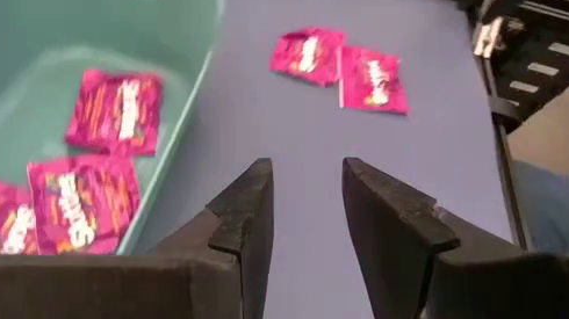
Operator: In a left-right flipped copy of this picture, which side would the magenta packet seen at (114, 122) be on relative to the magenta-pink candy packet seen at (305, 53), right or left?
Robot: right
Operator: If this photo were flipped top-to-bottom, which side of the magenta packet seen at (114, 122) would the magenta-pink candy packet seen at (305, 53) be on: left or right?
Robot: right
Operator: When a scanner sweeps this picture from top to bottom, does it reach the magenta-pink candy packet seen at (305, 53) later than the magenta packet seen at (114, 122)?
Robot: no
